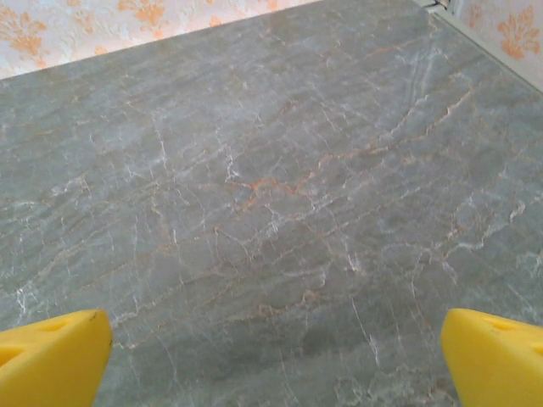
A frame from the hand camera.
**Question:** How far back from the lens is the spot at [278, 234] (millimeters)? Use a full sentence.
**Answer:** Along the camera's viewing axis, the spot at [278, 234] is 191 mm out.

**Question:** Of the spot at [475, 44] and the spot at [339, 263], which has the smaller depth? Use a full sentence.
**Answer:** Checking the spot at [475, 44] against the spot at [339, 263], the one with less depth is the spot at [339, 263].

**Question:** Distance from camera: which is greater, the spot at [36, 320] or the spot at [344, 124]? Use a full sentence.
**Answer:** Of the spot at [36, 320] and the spot at [344, 124], the one sitting further away is the spot at [344, 124].

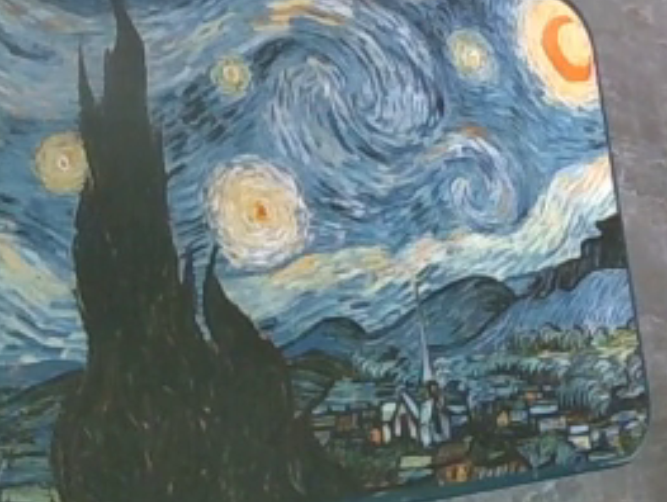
**Question:** How far back from the lens is the spot at [630, 325] (millimeters)? Use a full sentence.
**Answer:** Along the camera's viewing axis, the spot at [630, 325] is 261 mm out.

**Question:** Of the spot at [396, 54] and the spot at [112, 264], which has the smaller depth? Use a full sentence.
**Answer:** Checking the spot at [396, 54] against the spot at [112, 264], the one with less depth is the spot at [112, 264].

**Question:** Distance from camera: which is greater, the spot at [549, 153] or the spot at [19, 87]? Use a full sentence.
**Answer:** Of the spot at [549, 153] and the spot at [19, 87], the one sitting further away is the spot at [549, 153].

